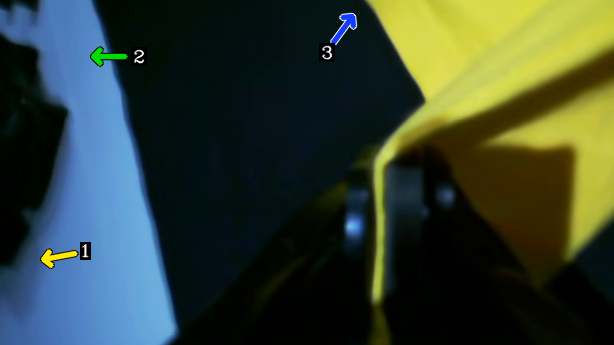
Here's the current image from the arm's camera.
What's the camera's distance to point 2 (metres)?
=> 0.387
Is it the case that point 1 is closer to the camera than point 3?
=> No
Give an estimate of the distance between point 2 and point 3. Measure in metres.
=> 0.240
